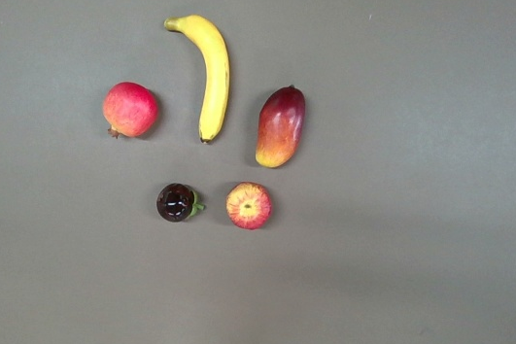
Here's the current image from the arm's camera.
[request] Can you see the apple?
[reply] yes
